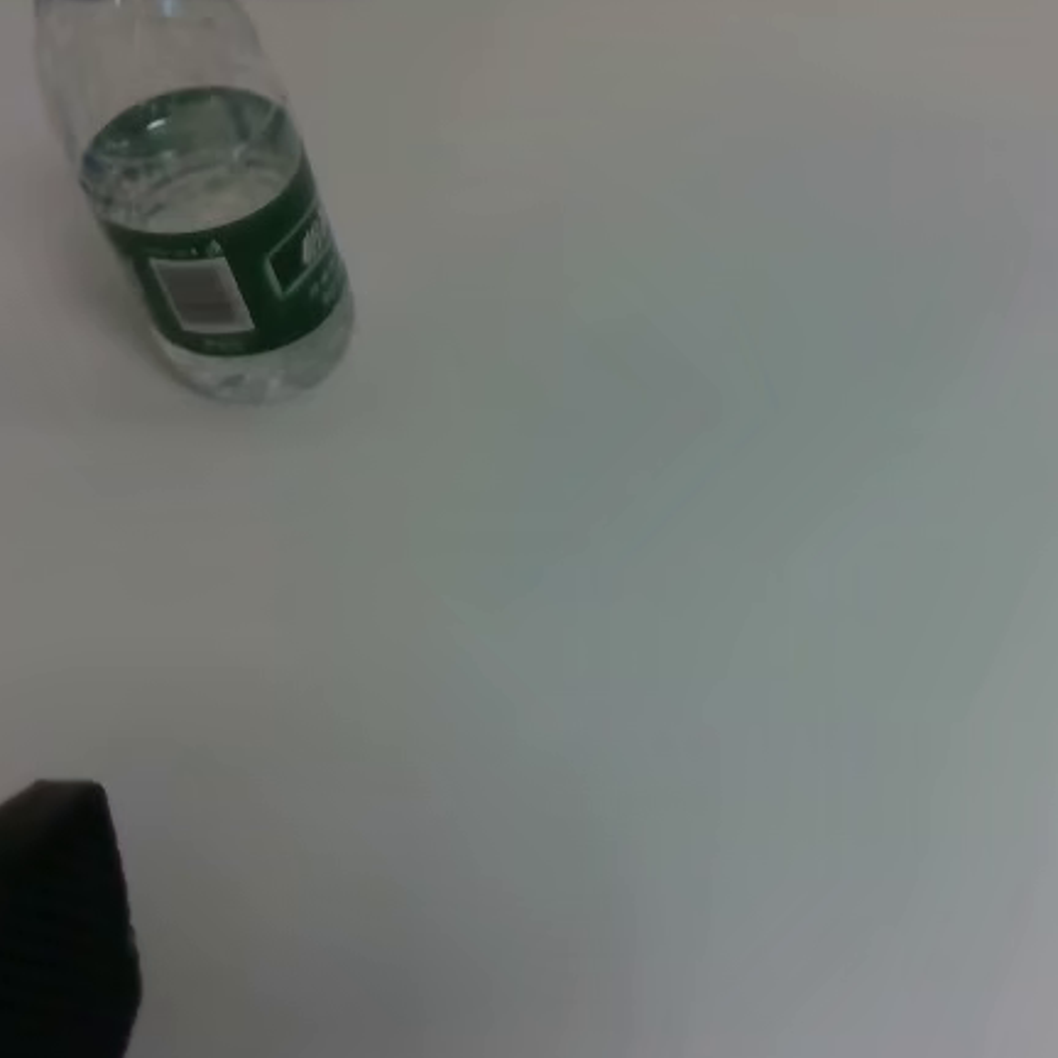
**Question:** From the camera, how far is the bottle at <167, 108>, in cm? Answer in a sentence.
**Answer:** In this image, the depth of the bottle at <167, 108> is roughly 37.6 cm.

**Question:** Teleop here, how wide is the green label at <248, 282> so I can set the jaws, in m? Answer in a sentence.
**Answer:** In reality, the green label at <248, 282> is 0.053 m wide.

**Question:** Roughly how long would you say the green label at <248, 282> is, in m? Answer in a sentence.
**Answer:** The physical length of the green label at <248, 282> comes to roughly 0.079 m.

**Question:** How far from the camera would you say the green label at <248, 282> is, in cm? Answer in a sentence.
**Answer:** The green label at <248, 282> is at a depth of 41.2 cm.

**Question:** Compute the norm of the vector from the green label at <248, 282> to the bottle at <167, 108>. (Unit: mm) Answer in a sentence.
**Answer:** The straight-line distance between the green label at <248, 282> and the bottle at <167, 108> is 53 mm.

